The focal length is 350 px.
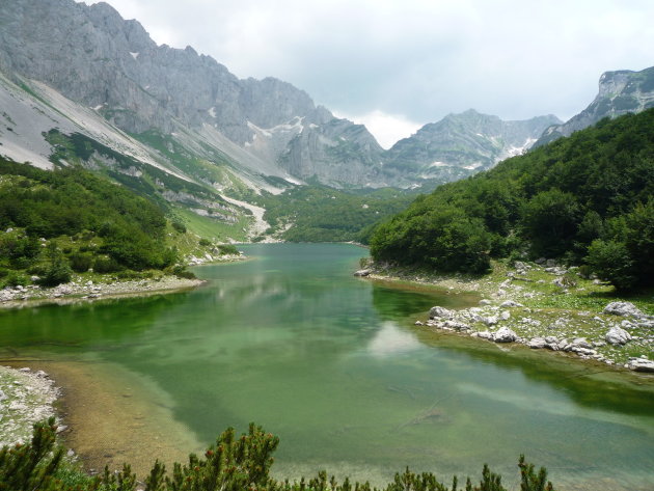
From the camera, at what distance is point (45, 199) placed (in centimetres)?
6931

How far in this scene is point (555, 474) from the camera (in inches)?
503

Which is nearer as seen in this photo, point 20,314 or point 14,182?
point 20,314

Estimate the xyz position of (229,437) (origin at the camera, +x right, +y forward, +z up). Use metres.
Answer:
(-2.04, 7.36, -4.03)

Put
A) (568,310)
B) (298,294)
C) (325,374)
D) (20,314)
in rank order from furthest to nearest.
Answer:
(298,294) → (20,314) → (568,310) → (325,374)

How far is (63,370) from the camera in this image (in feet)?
74.8

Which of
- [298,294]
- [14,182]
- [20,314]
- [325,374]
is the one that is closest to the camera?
[325,374]

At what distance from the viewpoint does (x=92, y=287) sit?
54.6m

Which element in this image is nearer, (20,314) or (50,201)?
(20,314)

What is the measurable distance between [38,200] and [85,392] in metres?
66.2

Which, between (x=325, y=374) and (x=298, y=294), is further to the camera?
(x=298, y=294)

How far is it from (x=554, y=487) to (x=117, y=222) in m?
82.4

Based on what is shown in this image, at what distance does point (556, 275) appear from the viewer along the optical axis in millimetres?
48656

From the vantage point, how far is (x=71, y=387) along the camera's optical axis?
19.9m

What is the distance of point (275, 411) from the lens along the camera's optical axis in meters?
17.8

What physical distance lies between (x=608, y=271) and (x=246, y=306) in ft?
133

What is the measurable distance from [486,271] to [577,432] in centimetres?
4696

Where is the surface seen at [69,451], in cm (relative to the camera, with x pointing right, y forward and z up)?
(-991, 1347, -790)

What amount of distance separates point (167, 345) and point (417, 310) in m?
27.4

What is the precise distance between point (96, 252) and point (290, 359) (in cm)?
5312

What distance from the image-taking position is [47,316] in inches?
1535

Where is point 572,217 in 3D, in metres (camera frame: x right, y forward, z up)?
(39.47, 56.34, 4.51)

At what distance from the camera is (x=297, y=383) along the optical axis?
21.6 meters
